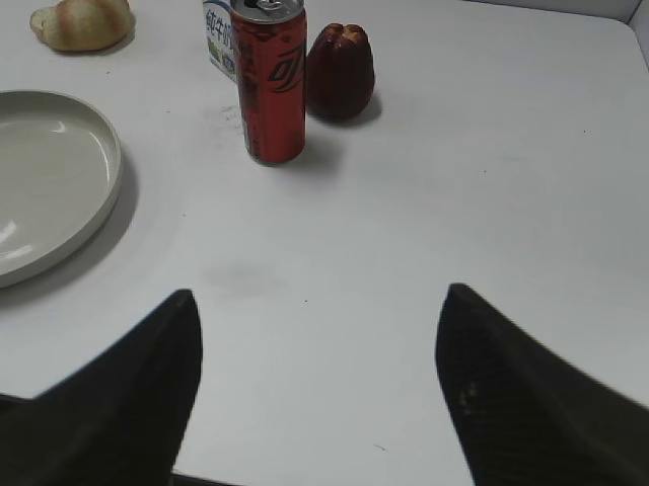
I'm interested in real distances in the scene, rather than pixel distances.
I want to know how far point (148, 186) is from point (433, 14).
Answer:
approx. 39.6cm
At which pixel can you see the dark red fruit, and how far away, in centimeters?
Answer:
(340, 70), 44.2cm
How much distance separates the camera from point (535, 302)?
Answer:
approx. 36.8cm
